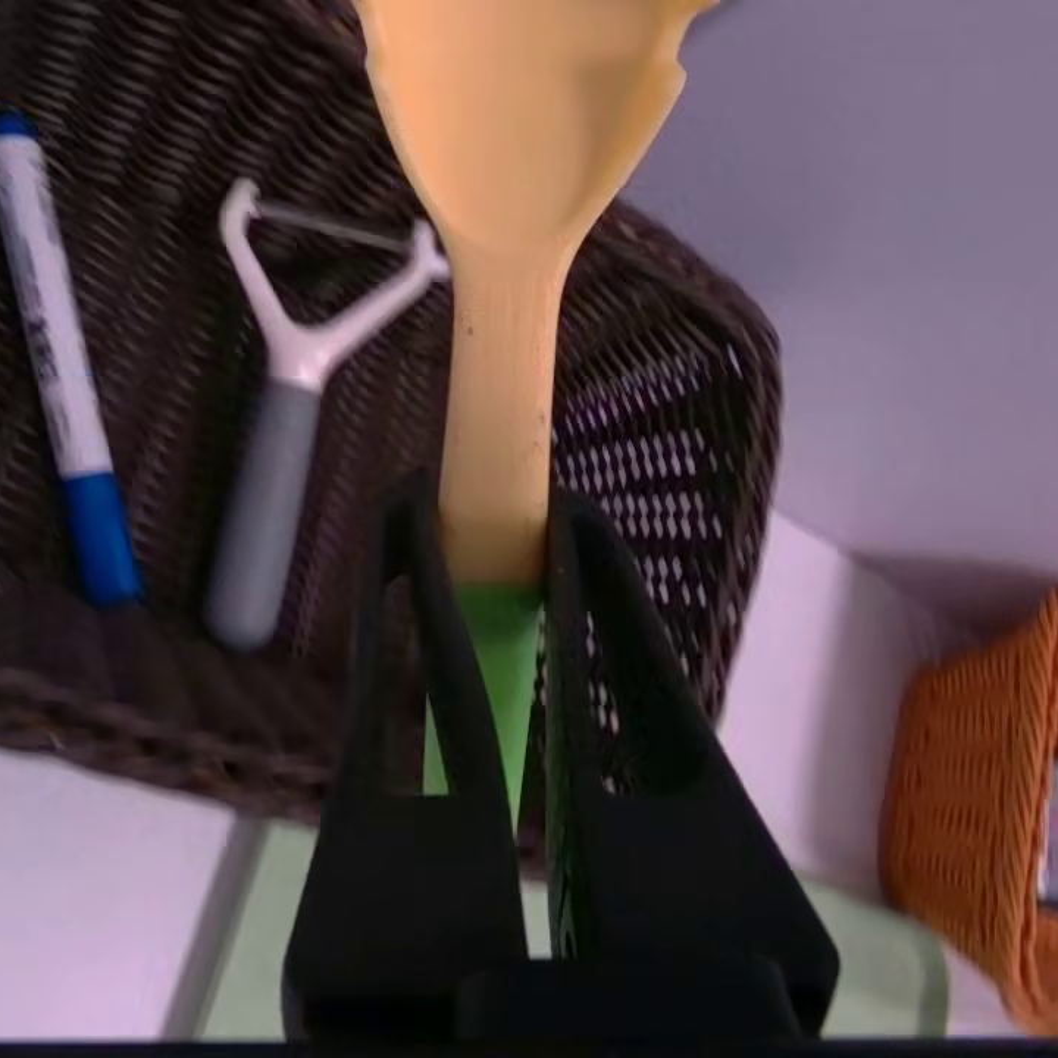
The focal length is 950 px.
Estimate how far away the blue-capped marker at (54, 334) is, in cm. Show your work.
Real size ≈ 15.1 cm
Edges: (4, 116), (118, 604)
Apparent size = √((118 - 4)² + (604 - 116)²) = 501 px
Distance = focal length × real size / apparent size = 950 × 15.1 / 501 = 28.6 cm
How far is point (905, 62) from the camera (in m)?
0.225
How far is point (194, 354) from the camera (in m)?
0.323
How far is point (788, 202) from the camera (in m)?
0.277
